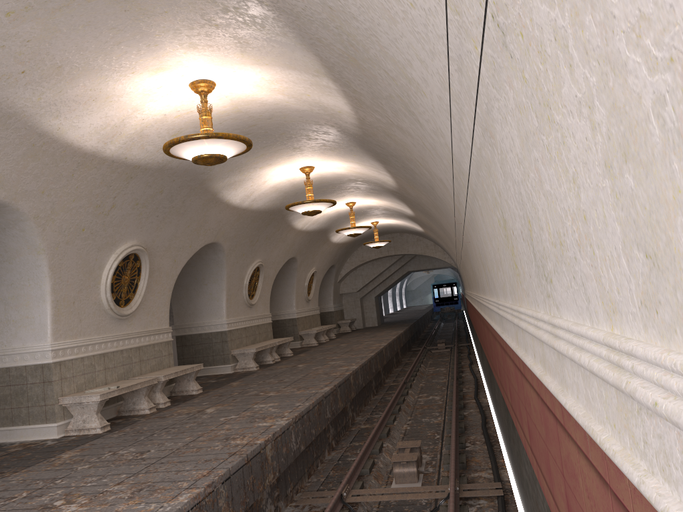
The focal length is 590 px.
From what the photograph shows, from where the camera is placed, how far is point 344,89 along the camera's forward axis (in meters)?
6.00

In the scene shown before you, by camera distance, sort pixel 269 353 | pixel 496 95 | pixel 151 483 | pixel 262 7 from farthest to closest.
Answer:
pixel 269 353, pixel 151 483, pixel 262 7, pixel 496 95

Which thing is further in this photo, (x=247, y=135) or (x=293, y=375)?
(x=293, y=375)

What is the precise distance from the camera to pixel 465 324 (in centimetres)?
3835

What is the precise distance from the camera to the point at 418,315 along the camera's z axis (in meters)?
36.1

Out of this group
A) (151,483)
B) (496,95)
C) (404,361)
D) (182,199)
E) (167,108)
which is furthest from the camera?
(404,361)

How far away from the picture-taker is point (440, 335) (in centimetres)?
3322

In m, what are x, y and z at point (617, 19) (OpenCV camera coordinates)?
(0.34, -0.29, 0.73)

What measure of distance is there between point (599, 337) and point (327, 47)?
4.16m

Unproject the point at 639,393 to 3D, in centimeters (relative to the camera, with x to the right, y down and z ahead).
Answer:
(46, 21, 92)

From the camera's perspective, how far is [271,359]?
48.5ft

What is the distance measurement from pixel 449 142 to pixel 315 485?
18.4 feet

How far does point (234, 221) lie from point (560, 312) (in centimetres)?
1114

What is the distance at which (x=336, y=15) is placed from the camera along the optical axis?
12.7 feet

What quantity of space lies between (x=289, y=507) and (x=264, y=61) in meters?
5.10

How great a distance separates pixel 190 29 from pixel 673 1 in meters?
5.46

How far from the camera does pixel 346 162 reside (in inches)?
432

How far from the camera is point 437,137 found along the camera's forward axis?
14.0 ft

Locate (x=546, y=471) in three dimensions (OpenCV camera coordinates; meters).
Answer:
(0.93, 0.97, 2.67)

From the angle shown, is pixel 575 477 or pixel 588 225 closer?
pixel 588 225

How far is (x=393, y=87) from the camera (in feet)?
14.6

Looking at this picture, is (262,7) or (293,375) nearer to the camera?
(262,7)

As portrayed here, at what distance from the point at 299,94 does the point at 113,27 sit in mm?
2329
